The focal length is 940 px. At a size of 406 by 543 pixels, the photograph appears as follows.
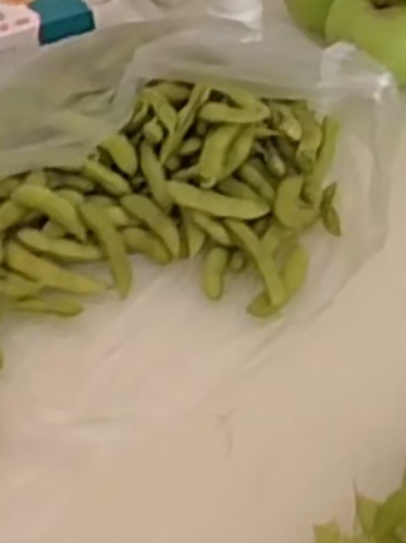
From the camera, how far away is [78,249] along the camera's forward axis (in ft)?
1.603

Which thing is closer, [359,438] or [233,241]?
[359,438]

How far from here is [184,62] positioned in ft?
1.474

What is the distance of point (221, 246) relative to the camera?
48.4cm

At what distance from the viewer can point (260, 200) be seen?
494mm

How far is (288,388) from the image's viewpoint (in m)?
0.437

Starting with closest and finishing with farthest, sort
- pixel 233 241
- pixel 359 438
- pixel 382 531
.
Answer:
pixel 382 531, pixel 359 438, pixel 233 241

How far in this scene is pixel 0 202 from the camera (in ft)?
1.619

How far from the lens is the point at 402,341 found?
44.8 cm

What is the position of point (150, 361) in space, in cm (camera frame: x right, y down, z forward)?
(-2.3, 4.0, 44.5)

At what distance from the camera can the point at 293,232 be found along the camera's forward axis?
0.484m

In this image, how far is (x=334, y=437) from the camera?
0.420 meters

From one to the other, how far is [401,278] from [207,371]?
0.357 ft

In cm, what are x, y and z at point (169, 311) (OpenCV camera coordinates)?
(-1.6, 1.9, 46.9)

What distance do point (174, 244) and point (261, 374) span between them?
3.31 inches

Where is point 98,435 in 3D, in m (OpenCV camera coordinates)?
(-0.042, 0.066, 0.408)

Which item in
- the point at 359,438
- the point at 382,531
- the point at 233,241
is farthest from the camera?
the point at 233,241

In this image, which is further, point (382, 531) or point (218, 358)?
point (218, 358)

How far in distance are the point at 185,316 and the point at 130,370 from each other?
42mm

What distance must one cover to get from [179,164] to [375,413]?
168 millimetres

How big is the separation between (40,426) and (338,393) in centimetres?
13.0

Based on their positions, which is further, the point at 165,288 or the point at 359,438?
the point at 165,288

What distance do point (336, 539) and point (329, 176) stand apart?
0.681 ft
